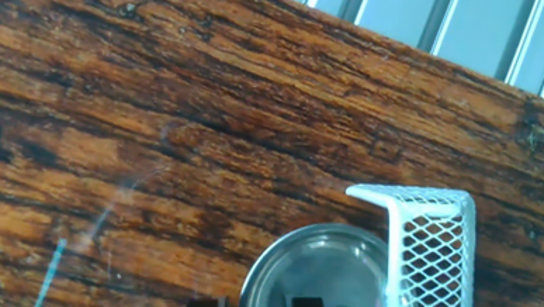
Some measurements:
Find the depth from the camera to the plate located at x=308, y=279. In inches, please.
about 11.1in

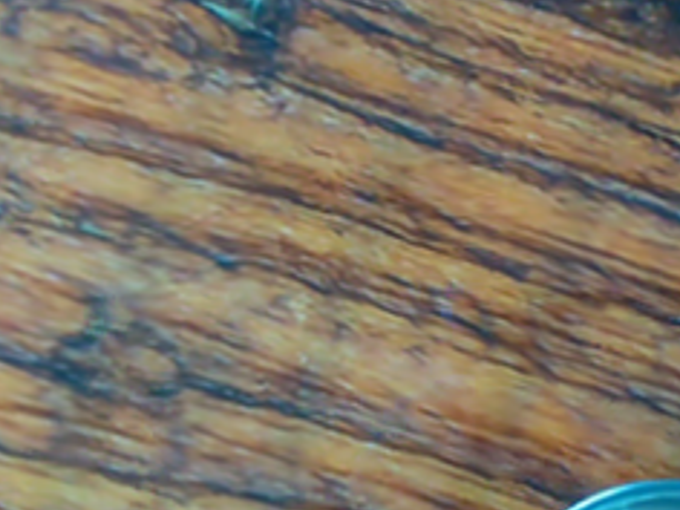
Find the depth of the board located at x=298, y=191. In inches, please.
about 10.8in

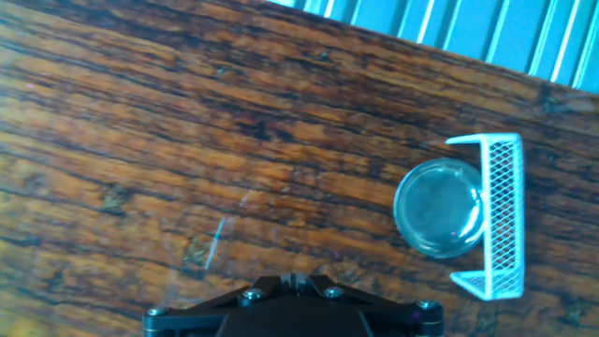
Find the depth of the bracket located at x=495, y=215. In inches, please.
about 11.7in

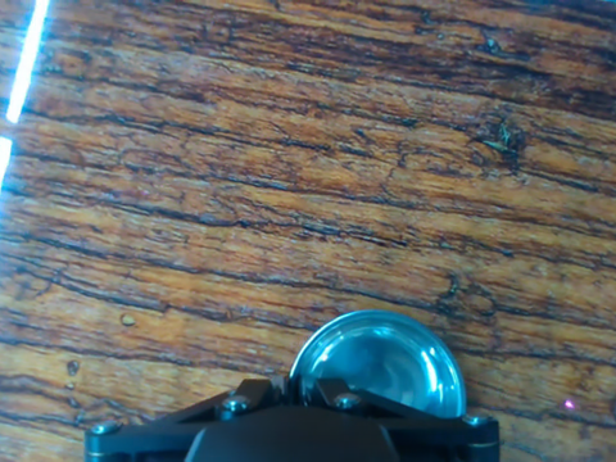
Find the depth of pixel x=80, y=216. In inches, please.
about 10.8in

